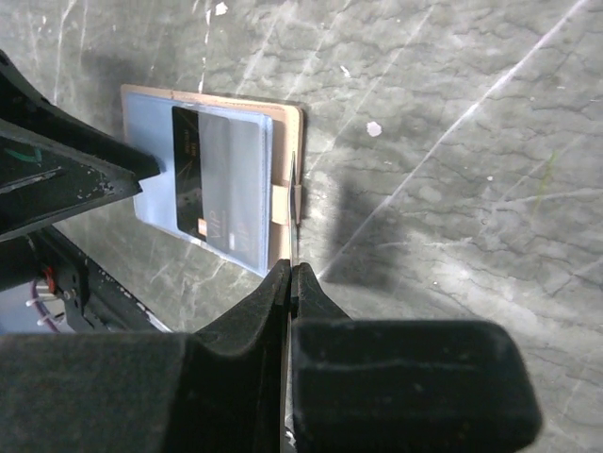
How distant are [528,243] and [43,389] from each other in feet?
0.537

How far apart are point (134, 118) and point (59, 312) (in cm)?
33.6

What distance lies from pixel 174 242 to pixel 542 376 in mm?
248

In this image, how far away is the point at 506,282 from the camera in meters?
0.159

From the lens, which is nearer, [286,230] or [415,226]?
[415,226]

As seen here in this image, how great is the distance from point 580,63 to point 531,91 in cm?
1.6

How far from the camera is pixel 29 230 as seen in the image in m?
0.202

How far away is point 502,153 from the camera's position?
0.146 metres

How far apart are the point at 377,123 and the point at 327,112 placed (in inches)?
1.07

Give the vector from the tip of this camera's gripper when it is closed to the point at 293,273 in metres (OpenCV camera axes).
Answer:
(-0.002, 0.000, -0.021)

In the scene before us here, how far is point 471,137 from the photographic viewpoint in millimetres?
151

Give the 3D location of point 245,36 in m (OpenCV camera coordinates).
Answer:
(-0.034, -0.101, 0.199)

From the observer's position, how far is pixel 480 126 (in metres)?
0.148

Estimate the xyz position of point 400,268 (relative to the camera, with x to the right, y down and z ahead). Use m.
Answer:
(0.046, 0.022, 0.185)

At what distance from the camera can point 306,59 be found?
18.3 cm

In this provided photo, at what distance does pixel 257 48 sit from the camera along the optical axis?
7.74 inches

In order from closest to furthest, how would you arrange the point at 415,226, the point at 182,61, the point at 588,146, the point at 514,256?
1. the point at 588,146
2. the point at 514,256
3. the point at 415,226
4. the point at 182,61

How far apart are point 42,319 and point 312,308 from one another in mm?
537

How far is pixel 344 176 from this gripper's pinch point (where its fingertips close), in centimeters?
6.1

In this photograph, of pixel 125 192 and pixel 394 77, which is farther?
pixel 125 192

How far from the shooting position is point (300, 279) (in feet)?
0.389

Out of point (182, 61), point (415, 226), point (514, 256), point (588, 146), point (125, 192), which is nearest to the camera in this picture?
point (588, 146)

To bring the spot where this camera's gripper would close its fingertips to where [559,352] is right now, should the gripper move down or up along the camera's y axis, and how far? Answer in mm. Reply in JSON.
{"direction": "down", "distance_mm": 37}

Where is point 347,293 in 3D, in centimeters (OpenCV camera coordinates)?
(2.2, 3.9, 20.8)

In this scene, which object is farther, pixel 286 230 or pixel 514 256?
pixel 286 230

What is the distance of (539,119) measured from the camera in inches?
5.38

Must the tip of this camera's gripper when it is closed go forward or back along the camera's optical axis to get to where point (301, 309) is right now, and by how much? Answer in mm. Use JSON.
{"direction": "back", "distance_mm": 56}
